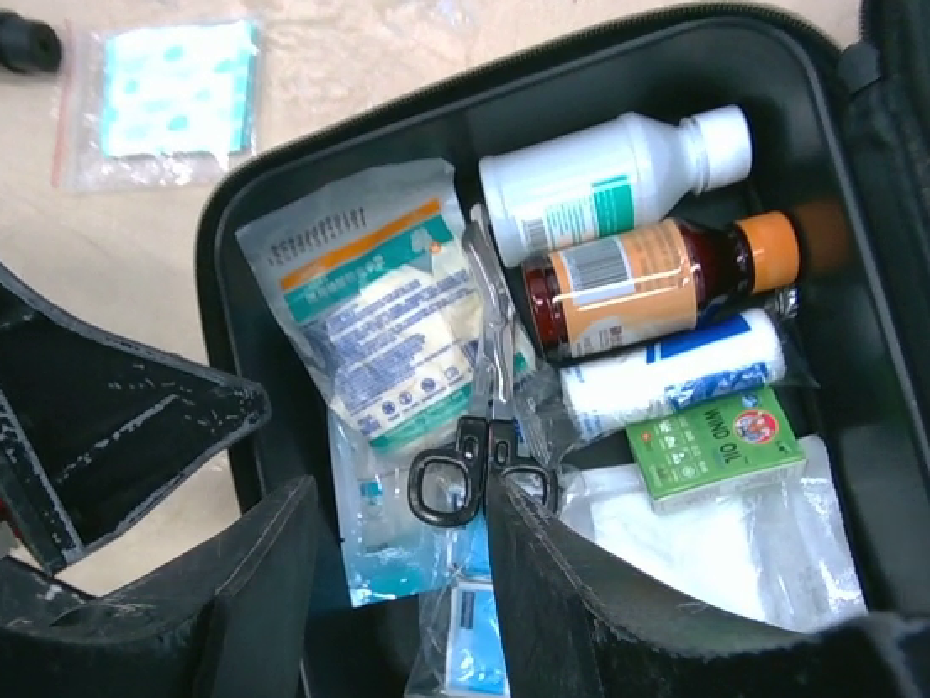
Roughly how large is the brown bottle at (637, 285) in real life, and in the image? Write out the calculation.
Physical size ≈ 9.8 cm
Edges: (533, 316), (795, 240)
Size in the image = √((795 − 533)² + (316 − 240)²) = 273 px
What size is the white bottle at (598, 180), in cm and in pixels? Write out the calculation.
Physical size ≈ 9.9 cm
Edges: (489, 214), (748, 135)
Size in the image = √((748 − 489)² + (214 − 135)²) = 271 px
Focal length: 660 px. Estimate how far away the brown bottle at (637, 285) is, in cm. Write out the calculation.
Distance from the camera = focal length × physical size / size in the image = 660 × 9.8 / 273 = 23.7 cm
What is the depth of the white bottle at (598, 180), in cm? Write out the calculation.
Distance from the camera = focal length × physical size / size in the image = 660 × 9.9 / 271 = 24.1 cm
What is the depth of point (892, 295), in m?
0.196
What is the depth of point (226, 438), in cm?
21.2
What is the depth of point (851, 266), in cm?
20.7
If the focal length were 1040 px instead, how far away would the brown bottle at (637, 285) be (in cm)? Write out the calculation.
Distance from the camera = focal length × physical size / size in the image = 1040 × 9.8 / 273 = 37.3 cm
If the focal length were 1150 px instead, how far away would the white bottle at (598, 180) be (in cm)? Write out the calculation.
Distance from the camera = focal length × physical size / size in the image = 1150 × 9.9 / 271 = 42.0 cm
